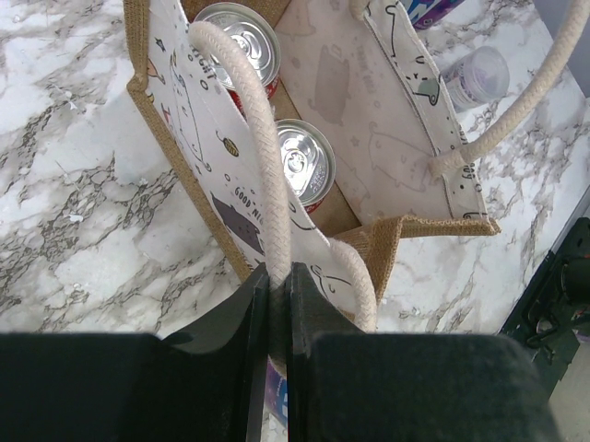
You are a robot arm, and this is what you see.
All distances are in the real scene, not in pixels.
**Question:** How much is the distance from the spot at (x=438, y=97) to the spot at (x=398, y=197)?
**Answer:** About 8.5 centimetres

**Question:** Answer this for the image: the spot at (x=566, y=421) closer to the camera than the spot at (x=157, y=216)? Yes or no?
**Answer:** No

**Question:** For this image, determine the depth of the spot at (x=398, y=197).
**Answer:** About 28.8 centimetres

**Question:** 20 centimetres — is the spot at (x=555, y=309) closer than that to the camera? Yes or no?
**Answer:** No

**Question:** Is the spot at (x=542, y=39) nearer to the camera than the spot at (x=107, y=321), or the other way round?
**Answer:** The spot at (x=107, y=321)

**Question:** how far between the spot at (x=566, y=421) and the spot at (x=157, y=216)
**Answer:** About 56.2 centimetres

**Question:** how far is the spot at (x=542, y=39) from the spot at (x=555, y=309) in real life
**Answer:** About 39.0 centimetres

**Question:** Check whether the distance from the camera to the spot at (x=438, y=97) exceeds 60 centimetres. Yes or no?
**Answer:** No

